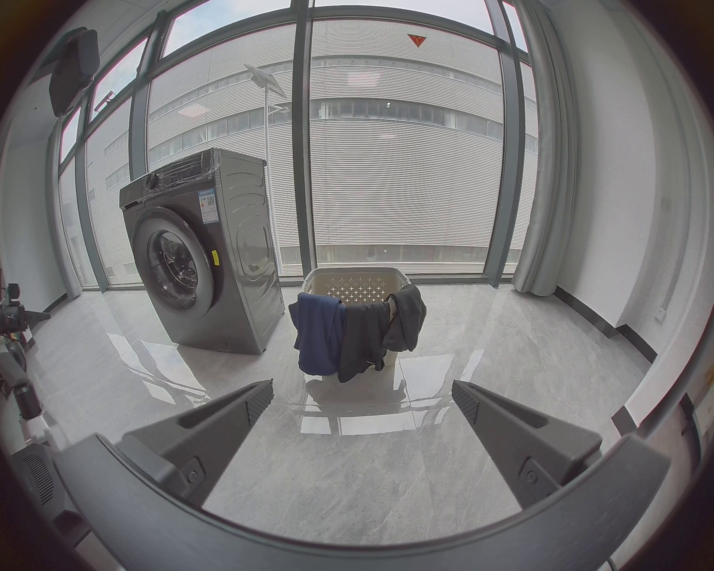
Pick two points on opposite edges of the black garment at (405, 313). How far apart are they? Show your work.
True size: about 21.6 cm
Endpoints: (401, 351), (409, 284)
Size in the image = sqrt((409 - 401)^2 + (351 - 284)^2) = 67 px
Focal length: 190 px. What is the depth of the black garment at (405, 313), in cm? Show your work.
Distance = focal length * true size / size in the image = 190 * 21.6 / 67 = 61.3 cm
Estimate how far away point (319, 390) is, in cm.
66.3
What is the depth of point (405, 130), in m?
1.033
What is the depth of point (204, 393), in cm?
58.6
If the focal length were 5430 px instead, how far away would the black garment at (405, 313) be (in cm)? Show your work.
Distance = focal length * true size / size in the image = 5430 * 21.6 / 67 = 1750.6 cm
